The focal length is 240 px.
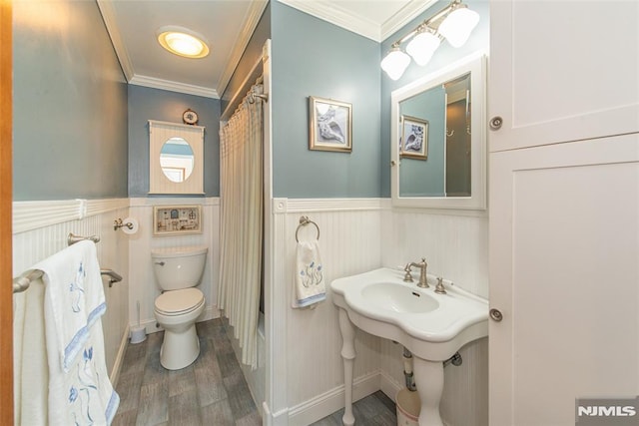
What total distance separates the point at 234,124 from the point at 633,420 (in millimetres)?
2316

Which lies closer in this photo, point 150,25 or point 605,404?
point 605,404

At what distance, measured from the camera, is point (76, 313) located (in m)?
0.71

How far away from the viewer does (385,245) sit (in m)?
1.68

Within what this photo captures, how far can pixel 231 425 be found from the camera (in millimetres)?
1442

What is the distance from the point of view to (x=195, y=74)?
7.40ft

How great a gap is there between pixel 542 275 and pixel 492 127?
0.48 meters

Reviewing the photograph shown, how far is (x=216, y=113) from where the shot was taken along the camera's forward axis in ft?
8.64

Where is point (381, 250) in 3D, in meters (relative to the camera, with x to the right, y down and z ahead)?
(0.44, 0.27, 1.71)

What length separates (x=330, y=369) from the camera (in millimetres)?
1528

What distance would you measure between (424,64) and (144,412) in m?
2.62

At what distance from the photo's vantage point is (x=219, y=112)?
104 inches

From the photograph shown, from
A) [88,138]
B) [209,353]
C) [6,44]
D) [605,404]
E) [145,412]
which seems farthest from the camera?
[209,353]

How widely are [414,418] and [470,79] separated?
5.43ft

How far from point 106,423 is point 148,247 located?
6.23ft

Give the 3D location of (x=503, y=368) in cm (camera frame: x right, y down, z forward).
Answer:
(59, 50, 78)

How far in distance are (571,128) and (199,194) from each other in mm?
2732

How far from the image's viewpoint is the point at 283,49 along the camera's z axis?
4.41ft

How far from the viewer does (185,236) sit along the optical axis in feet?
8.29

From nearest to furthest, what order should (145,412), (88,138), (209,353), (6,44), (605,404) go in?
(6,44)
(605,404)
(88,138)
(145,412)
(209,353)

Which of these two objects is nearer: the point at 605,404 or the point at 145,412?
the point at 605,404

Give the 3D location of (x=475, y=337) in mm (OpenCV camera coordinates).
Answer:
(653, 522, 1021)

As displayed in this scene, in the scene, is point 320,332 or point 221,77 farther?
point 221,77
